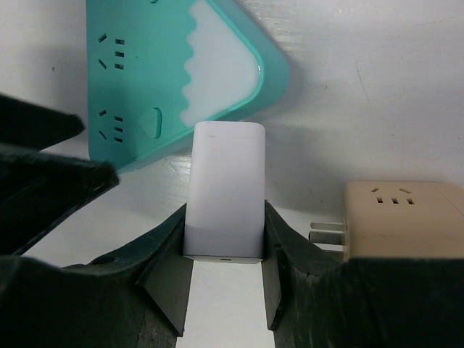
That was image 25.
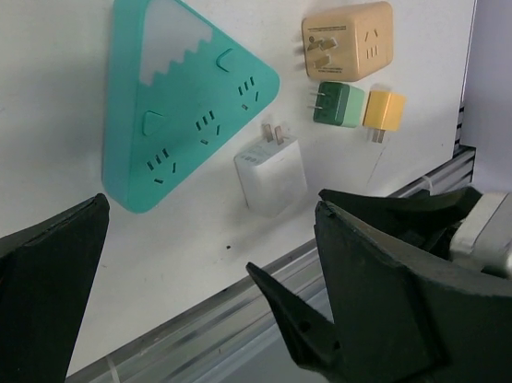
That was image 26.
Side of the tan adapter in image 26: right.
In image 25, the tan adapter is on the right.
